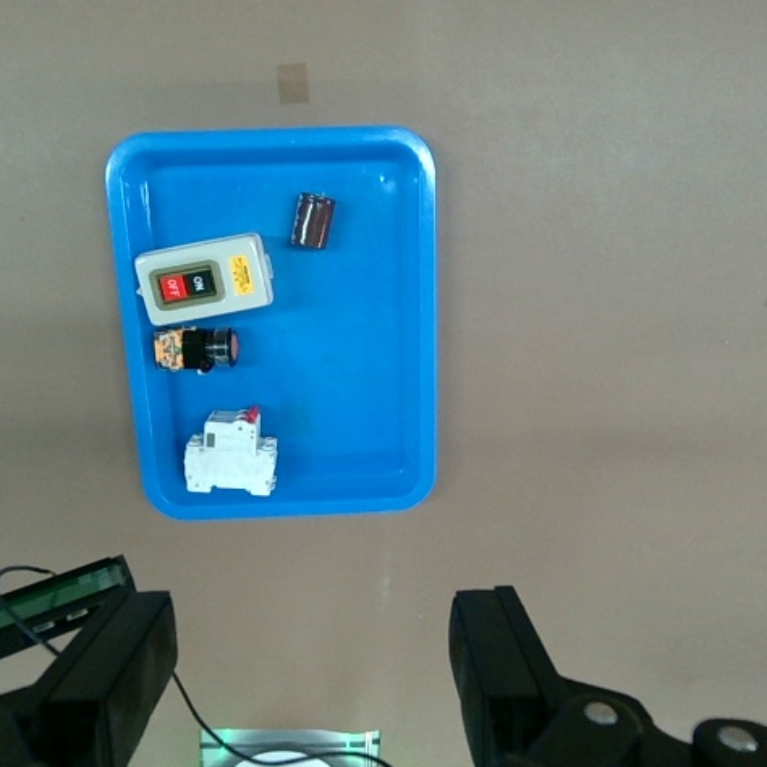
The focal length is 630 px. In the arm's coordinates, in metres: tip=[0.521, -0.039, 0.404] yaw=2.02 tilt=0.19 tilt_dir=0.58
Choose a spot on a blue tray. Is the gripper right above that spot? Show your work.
Blue tray: pixel (335, 366)
Spot straight below the gripper: (328, 328)
Gap right in the image ≈ 0.005 m
Gap up in the image ≈ -0.035 m
Image right, in the arm's axes = (cos(yaw), sin(yaw)) = (cos(2.02), sin(2.02)) = (-0.434, 0.901)
Image up, in the arm's axes = (-sin(yaw), cos(yaw)) = (-0.901, -0.434)
Move = gap right * image right + gap up * image up = 0.005 * (-0.434, 0.901) + (-0.035) * (-0.901, -0.434) = (0.029, 0.020) m
Goal = tip + move = (0.521, -0.039) + (0.029, 0.020) = (0.550, -0.019) m
Length of the move = sqrt(0.029^2 + 0.020^2) = 0.035 m
Lined up (within 0.02 m)? 0.035 >= 0.02, so no
